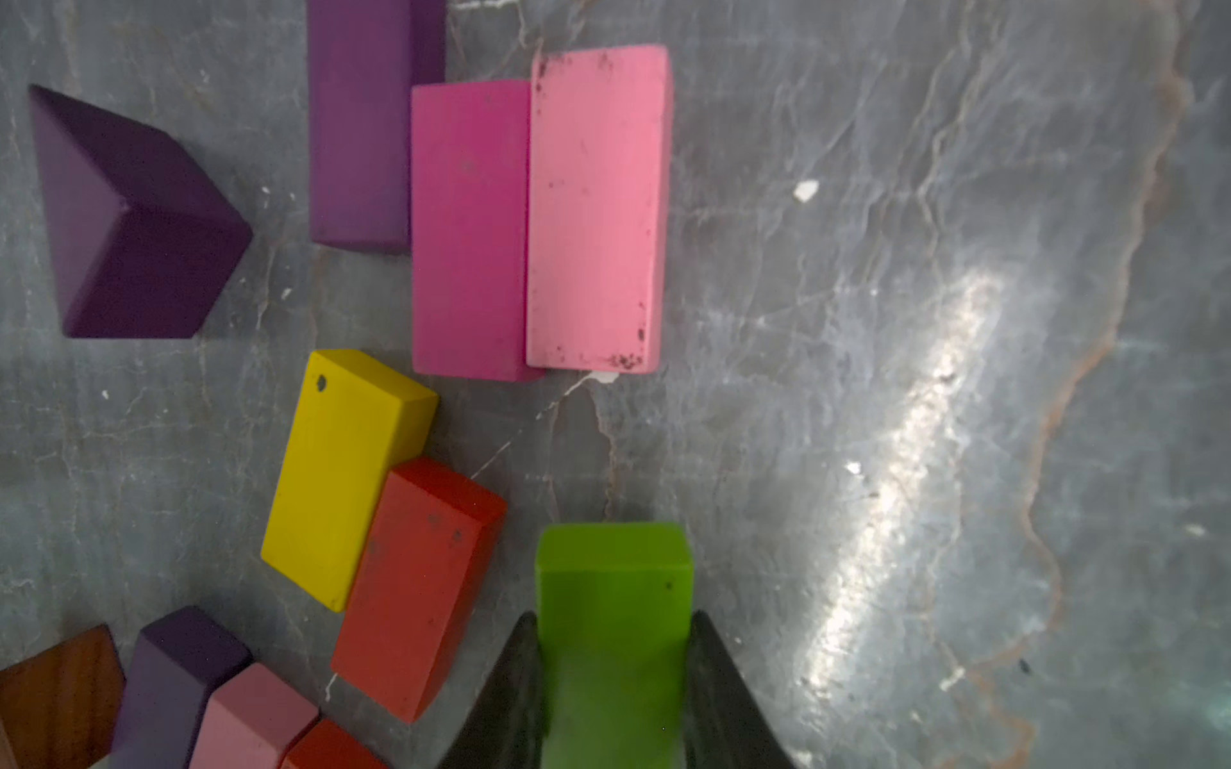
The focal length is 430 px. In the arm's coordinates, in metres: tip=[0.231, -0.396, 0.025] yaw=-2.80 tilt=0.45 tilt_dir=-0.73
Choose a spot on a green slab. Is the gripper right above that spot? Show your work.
Green slab: pixel (613, 572)
Where the gripper would land: (611, 632)
Offset right in the picture: about 0.004 m
Offset up in the picture: about 0.019 m
Picture right, in the arm's axes = (cos(yaw), sin(yaw)) = (cos(-2.80), sin(-2.80)) = (-0.942, -0.335)
Picture up, in the arm's axes = (-sin(yaw), cos(yaw)) = (0.335, -0.942)
Move = offset right * picture right + offset up * picture up = 0.004 * (-0.942, -0.335) + 0.019 * (0.335, -0.942) = (0.003, -0.019) m
Target = tip + move = (0.231, -0.396) + (0.003, -0.019) = (0.234, -0.415) m
Length of the move = sqrt(0.003^2 + (-0.019)^2) = 0.019 m
Lined up (within 0.02 m)? 0.019 < 0.02, so yes
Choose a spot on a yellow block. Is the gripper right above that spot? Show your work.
Yellow block: pixel (365, 412)
Where the gripper would land: (611, 632)
Offset right in the picture: about -0.064 m
Offset up in the picture: about 0.044 m
Picture right, in the arm's axes = (cos(yaw), sin(yaw)) = (cos(-2.80), sin(-2.80)) = (-0.942, -0.335)
Picture up, in the arm's axes = (-sin(yaw), cos(yaw)) = (0.335, -0.942)
Move = offset right * picture right + offset up * picture up = -0.064 * (-0.942, -0.335) + 0.044 * (0.335, -0.942) = (0.075, -0.020) m
Target = tip + move = (0.231, -0.396) + (0.075, -0.020) = (0.306, -0.416) m
Length of the move = sqrt(0.075^2 + (-0.020)^2) = 0.078 m
Lined up (within 0.02 m)? 0.078 >= 0.02, so no
